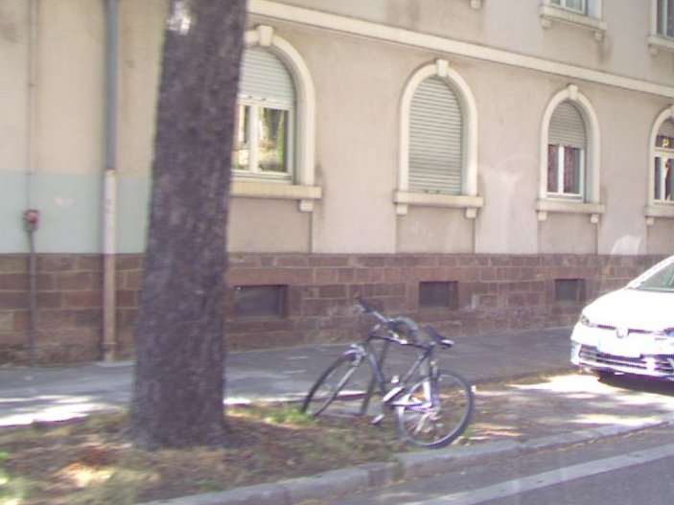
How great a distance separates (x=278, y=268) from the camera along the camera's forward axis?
38.8 feet

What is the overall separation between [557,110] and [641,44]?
2.56 meters

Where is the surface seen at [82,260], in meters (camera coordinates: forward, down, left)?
(10.26, 0.07, 2.70)

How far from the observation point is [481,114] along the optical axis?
1414 centimetres

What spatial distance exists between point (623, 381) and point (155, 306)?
592 cm

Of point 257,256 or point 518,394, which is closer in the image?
point 518,394

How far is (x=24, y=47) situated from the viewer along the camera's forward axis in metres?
9.85

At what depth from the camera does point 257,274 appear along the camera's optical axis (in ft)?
38.2

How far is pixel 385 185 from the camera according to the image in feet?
42.6

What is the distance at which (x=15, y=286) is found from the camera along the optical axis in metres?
9.80

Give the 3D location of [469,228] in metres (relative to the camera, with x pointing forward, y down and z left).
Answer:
(14.07, -0.34, -1.98)

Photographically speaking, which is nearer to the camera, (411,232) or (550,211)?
(411,232)

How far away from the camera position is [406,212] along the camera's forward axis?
522 inches

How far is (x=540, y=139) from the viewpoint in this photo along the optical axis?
589 inches

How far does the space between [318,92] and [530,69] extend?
425 cm

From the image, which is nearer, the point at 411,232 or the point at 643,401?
the point at 643,401

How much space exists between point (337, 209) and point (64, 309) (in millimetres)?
3881

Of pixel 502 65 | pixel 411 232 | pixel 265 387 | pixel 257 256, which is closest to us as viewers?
pixel 265 387

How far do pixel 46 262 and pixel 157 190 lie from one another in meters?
4.30

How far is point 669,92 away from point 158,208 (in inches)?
531

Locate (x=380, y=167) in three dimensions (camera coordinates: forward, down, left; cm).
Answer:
(1292, -112, -60)

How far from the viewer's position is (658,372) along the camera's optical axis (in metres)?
9.40

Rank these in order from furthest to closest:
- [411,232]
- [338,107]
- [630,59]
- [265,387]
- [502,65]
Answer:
[630,59], [502,65], [411,232], [338,107], [265,387]
